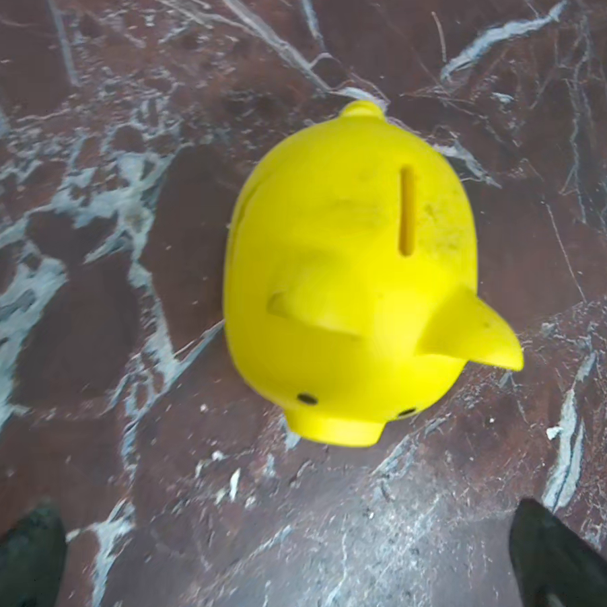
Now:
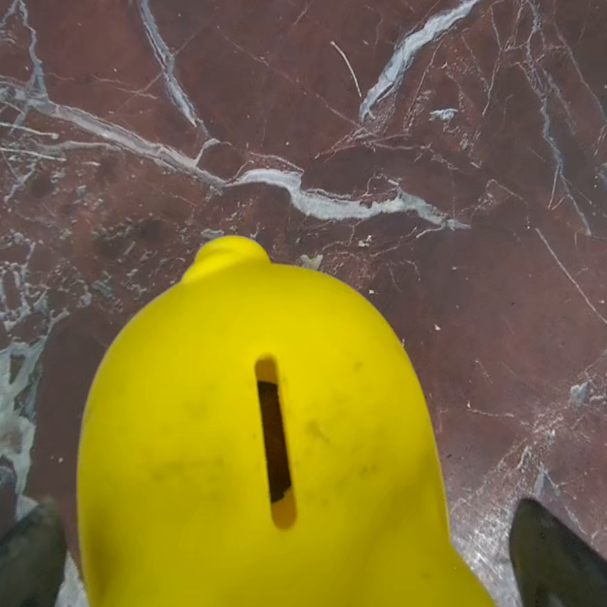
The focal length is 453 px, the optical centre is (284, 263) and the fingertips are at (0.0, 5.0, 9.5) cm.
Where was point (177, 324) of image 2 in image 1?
[347, 132]
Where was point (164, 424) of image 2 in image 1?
[340, 179]
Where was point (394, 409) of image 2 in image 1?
[466, 228]
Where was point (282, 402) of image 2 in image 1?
[414, 189]
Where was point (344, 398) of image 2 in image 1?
[446, 203]
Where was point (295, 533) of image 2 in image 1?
[410, 260]
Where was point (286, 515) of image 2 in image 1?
[407, 248]
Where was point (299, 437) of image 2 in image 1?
[421, 210]
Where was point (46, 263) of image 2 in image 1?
[183, 101]
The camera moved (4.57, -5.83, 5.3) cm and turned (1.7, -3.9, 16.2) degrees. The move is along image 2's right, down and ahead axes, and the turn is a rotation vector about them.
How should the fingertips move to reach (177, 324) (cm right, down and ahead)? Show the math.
Match in image 1: (347, 132)
Lens distortion: small, but non-square pixels can throw off triangulation
Depth ~ 10.7 cm
Right of the camera = (x - centre x) * depth / focal length = (177 - 284) * 10.7 / 453 = -2.5 cm
Down from the camera = (y - centre y) * depth / focal length = (324 - 263) * 10.7 / 453 = 1.4 cm
Offset = (right, down, depth) - fingertips = (-2.5, 1.4, 10.7) - (0.0, 5.0, 9.5) = (-2.5, -3.6, 1.2) cm
Would closing now pinch that exact spot? no
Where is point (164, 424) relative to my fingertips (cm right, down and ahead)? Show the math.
Match in image 1: (340, 179)
Lens distortion: small
Without the rotation = (340, 179) rotated by (-1.7, 3.9, -16.2) degrees = (347, 175)
Disparity in y = 175 - 424 = -249 px
Pixels from centre = 175 - 263 = -88 px
Depth = (focal length * move down - pixels from centre * move ahead) / disparity = (453 * (-5.83) - (-88) * 5.3) / (-249) = (-2640.99 - (-466.4)) / (-249) = -2174.59 / (-249) = 8.7 cm
Right of the camera ~ -2.3 cm
Down from the camera ~ 2.9 cm
Offset = (right, down, depth) - fingertips = (-2.3, 2.9, 8.7) - (0.0, 5.0, 9.5) = (-2.3, -2.1, -0.8) cm
Would closing now pinch that exact spot? no
